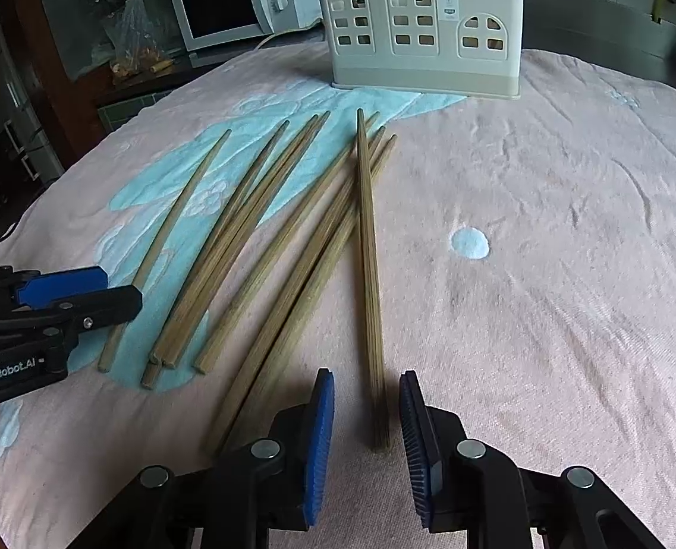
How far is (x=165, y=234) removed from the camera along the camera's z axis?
0.225 metres

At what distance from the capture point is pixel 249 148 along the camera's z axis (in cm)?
28.2

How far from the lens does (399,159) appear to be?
0.761 ft

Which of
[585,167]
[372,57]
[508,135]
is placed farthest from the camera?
[372,57]

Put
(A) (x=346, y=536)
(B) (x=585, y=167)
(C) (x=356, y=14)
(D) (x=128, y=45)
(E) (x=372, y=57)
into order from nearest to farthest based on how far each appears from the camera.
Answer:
(A) (x=346, y=536) < (B) (x=585, y=167) < (C) (x=356, y=14) < (E) (x=372, y=57) < (D) (x=128, y=45)

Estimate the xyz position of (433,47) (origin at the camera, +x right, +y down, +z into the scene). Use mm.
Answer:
(83, -208, 278)

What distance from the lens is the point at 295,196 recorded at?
8.76 inches

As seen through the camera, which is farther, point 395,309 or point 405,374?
point 395,309

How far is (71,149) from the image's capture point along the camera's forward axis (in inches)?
39.77

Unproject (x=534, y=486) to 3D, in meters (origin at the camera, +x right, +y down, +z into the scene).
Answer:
(0.043, 0.047, 0.063)

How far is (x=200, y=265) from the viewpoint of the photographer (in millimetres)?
188

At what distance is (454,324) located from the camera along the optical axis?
0.466 ft

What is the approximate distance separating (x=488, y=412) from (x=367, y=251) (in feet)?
0.295

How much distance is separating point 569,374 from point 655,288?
0.076 metres

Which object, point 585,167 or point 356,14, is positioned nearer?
point 585,167

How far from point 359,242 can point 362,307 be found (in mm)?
40

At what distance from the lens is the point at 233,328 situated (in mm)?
161

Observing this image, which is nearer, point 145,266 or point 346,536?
point 346,536

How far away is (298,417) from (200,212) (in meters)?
0.181

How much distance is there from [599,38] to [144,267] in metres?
1.144

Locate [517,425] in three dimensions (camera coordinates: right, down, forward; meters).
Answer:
(0.062, 0.053, 0.109)

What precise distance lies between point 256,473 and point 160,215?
225 mm

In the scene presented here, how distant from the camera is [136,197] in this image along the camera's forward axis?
271 millimetres
